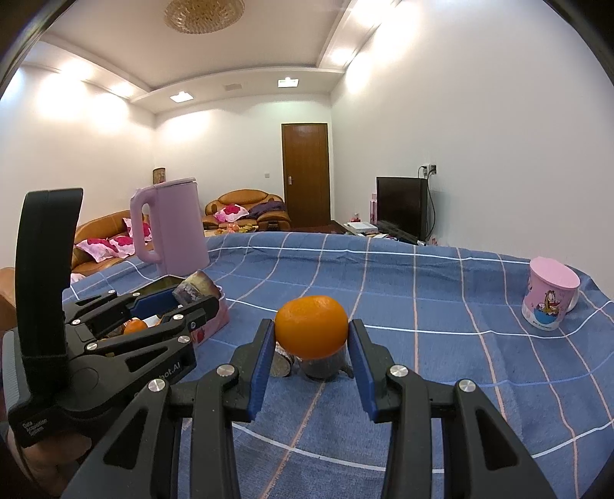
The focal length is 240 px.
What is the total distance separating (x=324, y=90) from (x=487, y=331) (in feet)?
15.69

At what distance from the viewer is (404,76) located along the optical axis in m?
1.44

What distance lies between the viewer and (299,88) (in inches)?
136.85

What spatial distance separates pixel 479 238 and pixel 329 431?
1.39m

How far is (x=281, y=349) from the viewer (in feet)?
0.70

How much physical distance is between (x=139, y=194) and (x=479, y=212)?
149.7 cm

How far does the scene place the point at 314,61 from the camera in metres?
2.60

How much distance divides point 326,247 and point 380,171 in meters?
2.25

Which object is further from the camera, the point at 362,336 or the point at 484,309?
the point at 484,309

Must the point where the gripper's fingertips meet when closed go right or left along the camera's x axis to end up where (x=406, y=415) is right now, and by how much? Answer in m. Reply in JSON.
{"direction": "right", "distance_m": 0.027}

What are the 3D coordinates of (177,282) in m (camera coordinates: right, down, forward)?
(-0.222, 0.031, 0.353)

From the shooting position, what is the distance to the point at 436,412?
0.198 ft

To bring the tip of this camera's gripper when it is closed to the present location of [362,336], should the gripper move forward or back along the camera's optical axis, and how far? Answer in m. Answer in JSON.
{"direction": "back", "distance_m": 0.029}

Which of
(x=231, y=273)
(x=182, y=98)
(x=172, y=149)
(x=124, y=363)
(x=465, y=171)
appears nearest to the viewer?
(x=124, y=363)

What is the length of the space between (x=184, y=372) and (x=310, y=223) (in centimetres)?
457.3

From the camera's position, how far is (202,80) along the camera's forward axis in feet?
8.57

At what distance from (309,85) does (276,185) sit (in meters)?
2.05

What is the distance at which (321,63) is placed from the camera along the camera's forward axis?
2576mm

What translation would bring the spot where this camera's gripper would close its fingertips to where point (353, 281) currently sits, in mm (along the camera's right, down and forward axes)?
(74, -7, 276)

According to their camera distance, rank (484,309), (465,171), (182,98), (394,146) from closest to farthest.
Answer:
1. (484,309)
2. (465,171)
3. (394,146)
4. (182,98)

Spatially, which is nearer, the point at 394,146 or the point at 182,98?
the point at 394,146

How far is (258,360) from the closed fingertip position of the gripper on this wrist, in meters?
0.05

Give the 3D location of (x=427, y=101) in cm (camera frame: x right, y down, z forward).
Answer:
(87.8, -120.7, 128.2)

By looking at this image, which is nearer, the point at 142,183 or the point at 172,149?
the point at 142,183

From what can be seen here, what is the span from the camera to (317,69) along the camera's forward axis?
2.76 m

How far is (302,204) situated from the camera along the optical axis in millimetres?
4446

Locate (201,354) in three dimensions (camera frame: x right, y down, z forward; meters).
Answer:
(-0.127, 0.106, 0.243)
